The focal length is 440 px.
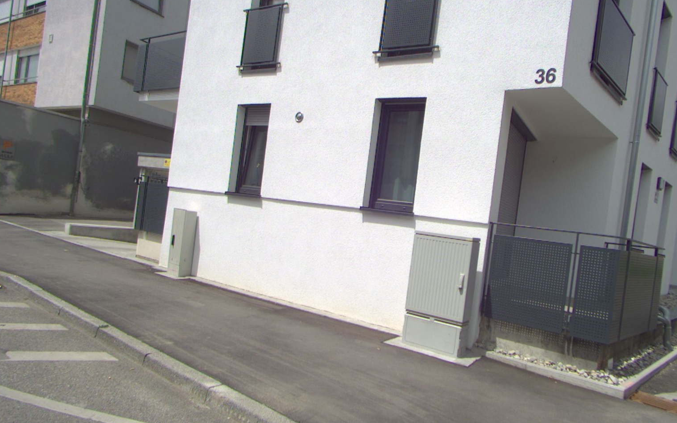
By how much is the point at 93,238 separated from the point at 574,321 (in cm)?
1217

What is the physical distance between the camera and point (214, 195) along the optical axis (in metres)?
8.30

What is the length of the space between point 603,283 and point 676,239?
7924 millimetres

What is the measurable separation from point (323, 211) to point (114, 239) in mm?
8841

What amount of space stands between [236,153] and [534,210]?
5404mm

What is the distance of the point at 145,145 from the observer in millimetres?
17746

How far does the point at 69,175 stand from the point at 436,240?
14758 mm

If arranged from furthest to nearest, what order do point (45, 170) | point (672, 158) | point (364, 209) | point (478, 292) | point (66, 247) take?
point (45, 170)
point (66, 247)
point (672, 158)
point (364, 209)
point (478, 292)

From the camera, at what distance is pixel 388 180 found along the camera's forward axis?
22.1ft

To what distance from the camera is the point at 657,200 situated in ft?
28.7

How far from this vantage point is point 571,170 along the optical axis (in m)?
7.17

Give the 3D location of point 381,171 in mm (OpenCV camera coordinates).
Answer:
(654, -583, 6578)

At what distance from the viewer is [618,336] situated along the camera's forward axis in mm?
4784

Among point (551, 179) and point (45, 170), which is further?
point (45, 170)

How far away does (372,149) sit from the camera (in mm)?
6505

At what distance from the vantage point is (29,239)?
424 inches

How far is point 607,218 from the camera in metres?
6.78

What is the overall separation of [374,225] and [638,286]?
342 centimetres

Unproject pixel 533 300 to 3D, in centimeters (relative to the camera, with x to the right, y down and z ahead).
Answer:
(231, 101, 506)

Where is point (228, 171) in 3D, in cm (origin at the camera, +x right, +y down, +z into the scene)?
(-200, -69, 811)

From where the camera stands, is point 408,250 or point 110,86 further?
point 110,86

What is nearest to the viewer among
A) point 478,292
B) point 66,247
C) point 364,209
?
point 478,292

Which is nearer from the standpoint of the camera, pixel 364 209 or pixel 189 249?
pixel 364 209
